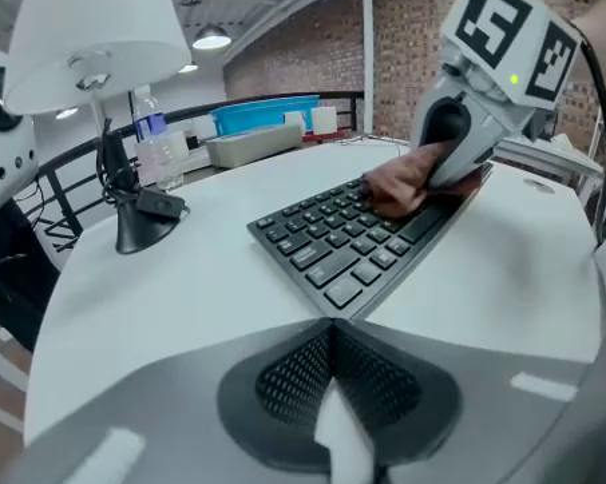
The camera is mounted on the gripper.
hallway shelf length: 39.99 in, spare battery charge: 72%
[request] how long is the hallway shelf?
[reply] 39.99 in
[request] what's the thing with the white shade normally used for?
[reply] lighting up a space
[request] Estimate depth: the cloth located at (400, 183). Use metres. Just the number.
[reply] 0.165
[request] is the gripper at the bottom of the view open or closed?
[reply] it looks closed, with its fingertips together.
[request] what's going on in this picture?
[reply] a robot gripper is holding a brown cloth against a black keyboard on a white table, with a lamp and some other items around it.
